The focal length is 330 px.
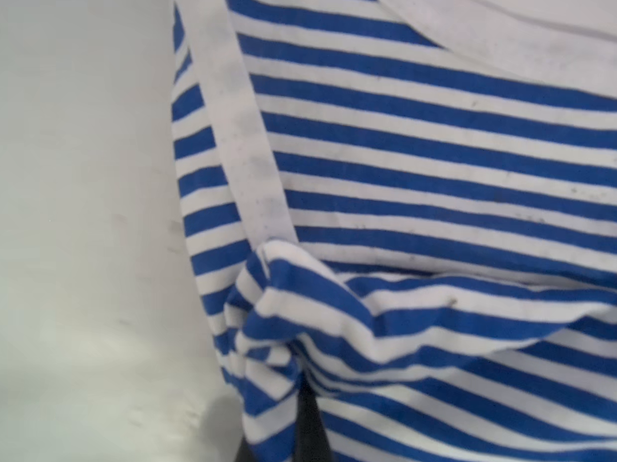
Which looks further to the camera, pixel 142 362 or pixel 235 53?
pixel 142 362

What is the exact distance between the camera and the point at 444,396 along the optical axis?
0.329ft

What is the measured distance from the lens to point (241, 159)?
8.4 cm

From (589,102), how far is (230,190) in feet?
0.333

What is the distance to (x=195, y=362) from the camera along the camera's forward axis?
108 mm

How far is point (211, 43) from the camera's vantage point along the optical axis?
0.082m

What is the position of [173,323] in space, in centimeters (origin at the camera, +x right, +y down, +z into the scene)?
(-4.4, 2.8, 10.7)

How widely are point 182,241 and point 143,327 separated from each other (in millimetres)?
30

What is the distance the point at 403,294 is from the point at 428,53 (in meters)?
0.063

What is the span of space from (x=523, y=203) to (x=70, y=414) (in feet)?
0.513

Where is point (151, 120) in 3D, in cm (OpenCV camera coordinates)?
(-4.9, -3.2, 10.0)

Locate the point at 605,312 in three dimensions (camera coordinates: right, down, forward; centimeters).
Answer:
(8.2, 2.1, 9.8)

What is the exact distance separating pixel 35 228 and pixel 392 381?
0.119 metres

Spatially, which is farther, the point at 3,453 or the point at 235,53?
the point at 3,453

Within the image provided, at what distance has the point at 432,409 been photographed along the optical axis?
0.329 feet

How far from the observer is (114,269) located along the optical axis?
0.105 metres

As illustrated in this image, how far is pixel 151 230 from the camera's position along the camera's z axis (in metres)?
0.103

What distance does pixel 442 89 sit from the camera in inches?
3.74

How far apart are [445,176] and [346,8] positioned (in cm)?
5.2

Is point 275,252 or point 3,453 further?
point 3,453

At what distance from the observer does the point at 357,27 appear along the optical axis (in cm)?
9.3
